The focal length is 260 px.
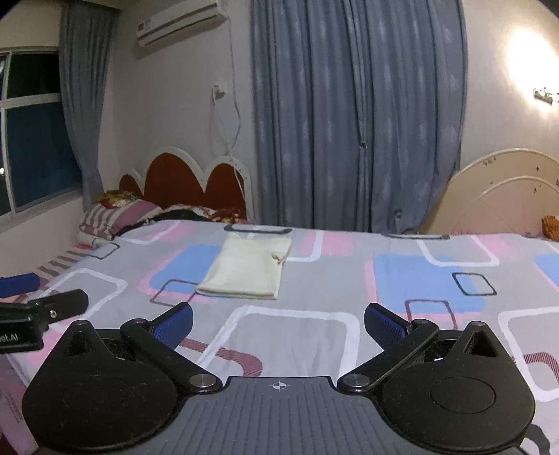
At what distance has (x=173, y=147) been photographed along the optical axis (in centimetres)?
186.2

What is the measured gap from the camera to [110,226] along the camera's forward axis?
61.11 inches

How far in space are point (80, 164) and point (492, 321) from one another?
2662 millimetres

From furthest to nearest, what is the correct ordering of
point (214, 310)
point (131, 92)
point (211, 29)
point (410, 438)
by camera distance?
point (131, 92)
point (211, 29)
point (214, 310)
point (410, 438)

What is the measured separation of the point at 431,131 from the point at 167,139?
1.948 m

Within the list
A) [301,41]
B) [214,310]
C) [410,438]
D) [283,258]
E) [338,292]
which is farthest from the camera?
[301,41]

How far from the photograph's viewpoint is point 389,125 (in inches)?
53.78

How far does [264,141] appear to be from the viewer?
1612 millimetres

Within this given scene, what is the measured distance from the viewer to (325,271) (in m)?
0.582

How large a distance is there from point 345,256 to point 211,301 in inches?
14.31

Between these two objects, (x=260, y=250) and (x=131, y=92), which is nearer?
(x=260, y=250)

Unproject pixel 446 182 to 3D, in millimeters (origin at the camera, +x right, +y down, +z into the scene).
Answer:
(1054, -382, 1363)

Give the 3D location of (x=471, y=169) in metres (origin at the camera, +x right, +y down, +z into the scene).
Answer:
(1.274, -0.491, 1.329)

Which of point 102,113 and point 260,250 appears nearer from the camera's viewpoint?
point 260,250

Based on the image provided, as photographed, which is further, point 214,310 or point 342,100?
point 342,100

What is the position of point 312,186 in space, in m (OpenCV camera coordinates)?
(0.212, -0.367, 1.655)

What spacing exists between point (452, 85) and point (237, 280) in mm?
1654

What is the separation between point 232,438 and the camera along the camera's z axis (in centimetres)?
3.9

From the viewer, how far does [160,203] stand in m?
2.001

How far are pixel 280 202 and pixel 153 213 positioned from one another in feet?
3.030

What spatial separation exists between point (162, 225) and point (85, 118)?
1818mm

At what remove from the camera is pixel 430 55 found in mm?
1120

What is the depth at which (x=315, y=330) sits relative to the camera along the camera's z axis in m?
0.387
